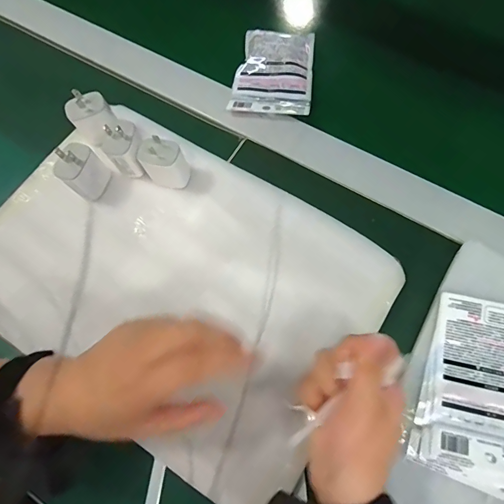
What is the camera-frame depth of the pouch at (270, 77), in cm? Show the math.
Opposite edges: (234, 75), (312, 75)
Physical size parallel to the image plane ≈ 9.6 cm
Size in pixels = 312 − 234 = 78 px
Focal length ≈ 380 px
Depth = focal length × physical size ÷ size in pixels = 380 × 9.6 ÷ 78 = 46.8 cm
